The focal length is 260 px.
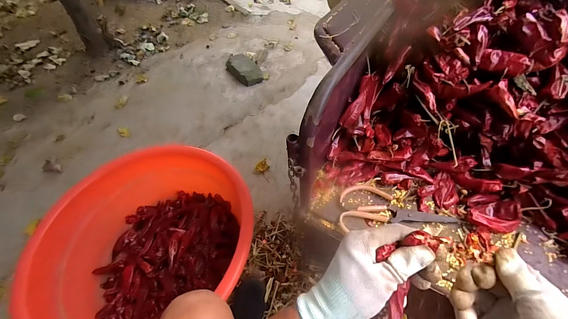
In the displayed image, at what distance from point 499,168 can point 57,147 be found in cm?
142.3

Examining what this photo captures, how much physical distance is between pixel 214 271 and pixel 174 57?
124.0 centimetres

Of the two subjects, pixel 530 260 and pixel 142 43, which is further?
pixel 142 43

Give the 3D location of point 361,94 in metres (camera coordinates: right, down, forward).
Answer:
(0.140, -0.117, 0.474)

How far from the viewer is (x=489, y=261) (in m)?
0.245

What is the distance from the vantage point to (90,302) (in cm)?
72.9

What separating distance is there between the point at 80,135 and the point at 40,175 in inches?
8.30

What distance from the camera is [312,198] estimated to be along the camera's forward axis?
47.5 cm

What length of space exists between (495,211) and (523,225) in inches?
1.70

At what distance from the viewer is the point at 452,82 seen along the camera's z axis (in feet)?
1.372

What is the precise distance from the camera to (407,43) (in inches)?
17.93

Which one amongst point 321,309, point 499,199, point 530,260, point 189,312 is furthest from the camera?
point 499,199

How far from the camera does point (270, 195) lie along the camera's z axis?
96.6 cm

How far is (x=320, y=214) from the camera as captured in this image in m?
0.457

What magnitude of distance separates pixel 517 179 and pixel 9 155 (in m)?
1.621

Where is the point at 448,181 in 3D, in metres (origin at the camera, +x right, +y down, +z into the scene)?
(0.293, 0.040, 0.468)

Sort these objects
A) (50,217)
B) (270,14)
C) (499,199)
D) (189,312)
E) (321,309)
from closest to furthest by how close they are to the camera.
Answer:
(321,309) → (189,312) → (499,199) → (50,217) → (270,14)

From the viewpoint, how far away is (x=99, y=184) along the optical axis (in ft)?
2.576

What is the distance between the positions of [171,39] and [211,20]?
0.298 metres

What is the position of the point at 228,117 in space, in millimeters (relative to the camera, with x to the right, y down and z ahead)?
(-253, -188, 1187)

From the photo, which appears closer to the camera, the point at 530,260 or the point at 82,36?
the point at 530,260

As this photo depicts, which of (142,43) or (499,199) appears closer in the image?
(499,199)

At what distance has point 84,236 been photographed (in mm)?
778
